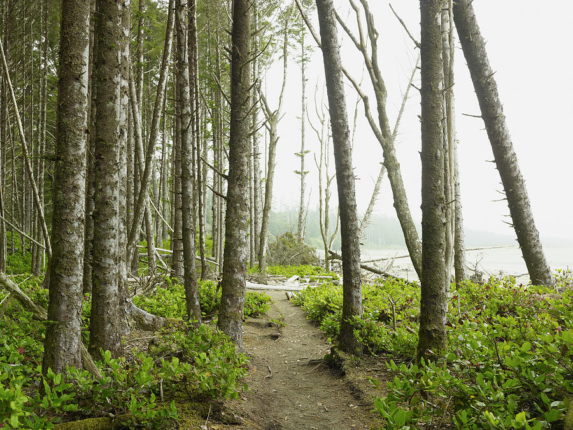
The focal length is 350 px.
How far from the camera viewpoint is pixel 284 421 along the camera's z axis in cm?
321

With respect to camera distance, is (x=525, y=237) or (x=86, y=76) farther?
(x=525, y=237)

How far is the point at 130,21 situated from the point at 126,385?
4123 millimetres

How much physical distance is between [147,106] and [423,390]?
14.5 meters

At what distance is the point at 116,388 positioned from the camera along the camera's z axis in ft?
7.93

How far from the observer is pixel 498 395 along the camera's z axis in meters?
1.96

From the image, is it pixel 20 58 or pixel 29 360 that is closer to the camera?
pixel 29 360

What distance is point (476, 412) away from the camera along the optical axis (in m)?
2.05

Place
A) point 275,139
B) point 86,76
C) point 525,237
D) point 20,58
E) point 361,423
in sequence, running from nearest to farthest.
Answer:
point 86,76 → point 361,423 → point 525,237 → point 20,58 → point 275,139

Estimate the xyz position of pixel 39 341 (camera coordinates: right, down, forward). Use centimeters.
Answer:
(-248, 127, 348)

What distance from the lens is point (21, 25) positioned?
32.3ft

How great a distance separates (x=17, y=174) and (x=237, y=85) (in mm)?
18706

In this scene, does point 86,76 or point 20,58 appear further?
point 20,58

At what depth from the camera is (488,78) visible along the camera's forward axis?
5.23 meters

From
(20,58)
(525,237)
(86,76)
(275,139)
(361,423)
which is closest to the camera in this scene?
(86,76)

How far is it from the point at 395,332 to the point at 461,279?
291 cm

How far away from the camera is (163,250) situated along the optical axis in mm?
9617

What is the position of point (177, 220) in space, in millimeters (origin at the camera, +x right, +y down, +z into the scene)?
(-2436, 129, 7754)

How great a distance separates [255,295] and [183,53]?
4.95 metres

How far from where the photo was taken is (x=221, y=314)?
4211 mm

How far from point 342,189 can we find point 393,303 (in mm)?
1592

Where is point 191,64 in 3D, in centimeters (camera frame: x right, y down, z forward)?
(-179, -283, 650)

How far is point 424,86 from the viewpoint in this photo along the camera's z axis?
3.18m
